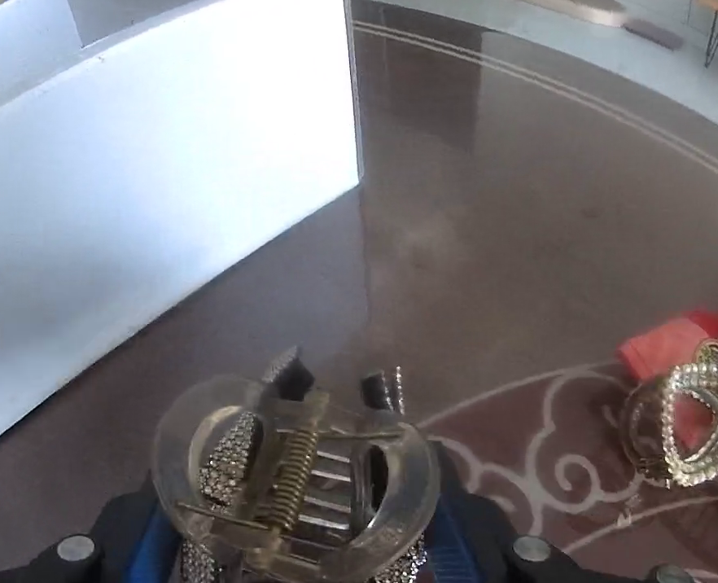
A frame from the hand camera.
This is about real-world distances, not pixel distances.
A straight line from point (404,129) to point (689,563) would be 0.224 m long.
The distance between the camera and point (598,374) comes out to 0.147 m.
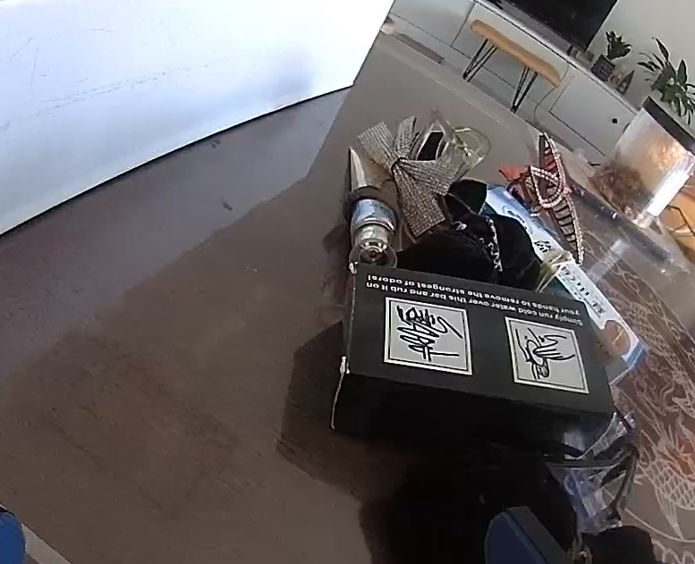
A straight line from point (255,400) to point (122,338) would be 0.051 m long.
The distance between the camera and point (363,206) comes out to 0.263 m.
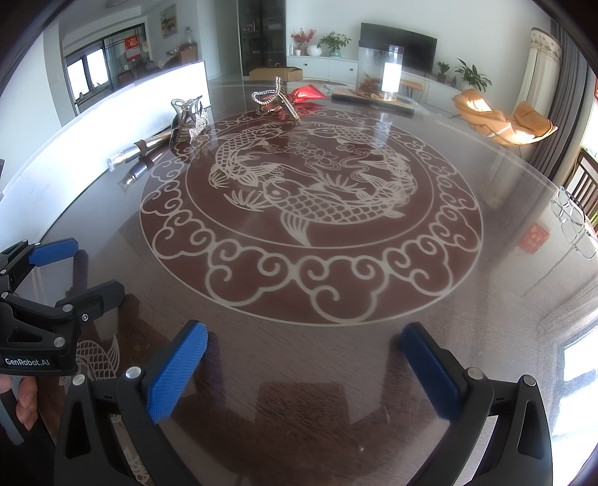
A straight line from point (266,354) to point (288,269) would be 0.051 m long.
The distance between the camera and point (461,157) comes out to 0.240 m.
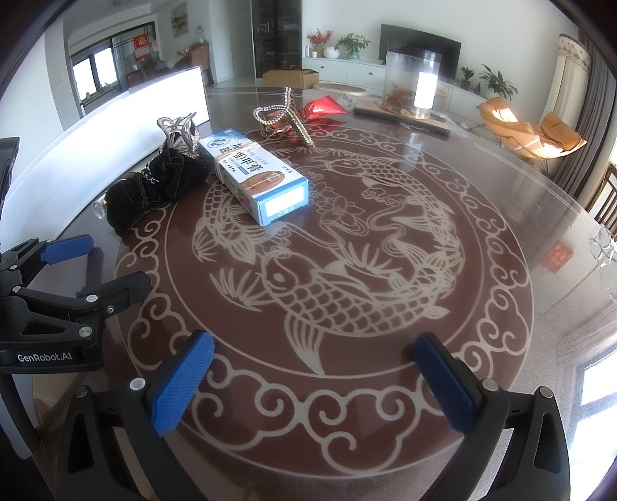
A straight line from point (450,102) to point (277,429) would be 2.734 m long.
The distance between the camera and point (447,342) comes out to 0.110 m.
